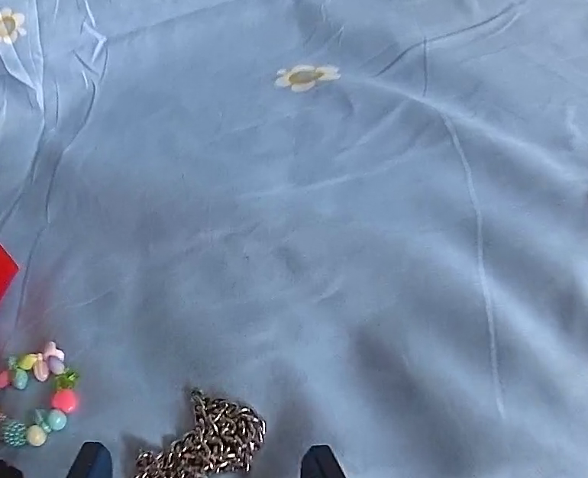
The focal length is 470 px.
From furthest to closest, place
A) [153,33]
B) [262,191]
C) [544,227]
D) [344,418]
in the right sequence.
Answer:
1. [153,33]
2. [262,191]
3. [544,227]
4. [344,418]

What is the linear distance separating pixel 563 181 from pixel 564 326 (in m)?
0.087

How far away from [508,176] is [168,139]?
0.213 meters

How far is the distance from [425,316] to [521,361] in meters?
0.040

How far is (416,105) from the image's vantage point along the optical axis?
26.3 cm

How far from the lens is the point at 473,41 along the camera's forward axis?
301 mm

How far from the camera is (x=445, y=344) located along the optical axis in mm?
158

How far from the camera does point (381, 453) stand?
138 mm

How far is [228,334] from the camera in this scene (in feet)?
0.620

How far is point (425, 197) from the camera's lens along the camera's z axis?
0.211 m

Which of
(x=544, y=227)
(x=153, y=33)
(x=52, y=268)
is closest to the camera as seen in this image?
(x=544, y=227)

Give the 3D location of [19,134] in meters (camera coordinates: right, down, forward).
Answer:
(-0.269, -0.119, 0.413)

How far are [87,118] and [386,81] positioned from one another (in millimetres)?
256

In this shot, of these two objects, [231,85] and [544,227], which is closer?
[544,227]

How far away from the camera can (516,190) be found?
0.203 metres

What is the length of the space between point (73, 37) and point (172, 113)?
179 millimetres

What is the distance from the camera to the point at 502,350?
15.0cm

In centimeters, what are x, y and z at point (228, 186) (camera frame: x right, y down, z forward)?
(-3.4, -2.9, 25.2)

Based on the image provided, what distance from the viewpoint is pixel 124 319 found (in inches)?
8.44

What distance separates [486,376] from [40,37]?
1.558 feet

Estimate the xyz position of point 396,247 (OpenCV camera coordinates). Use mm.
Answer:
(43, 2, 194)

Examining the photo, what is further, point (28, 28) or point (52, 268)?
point (28, 28)

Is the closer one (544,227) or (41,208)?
(544,227)
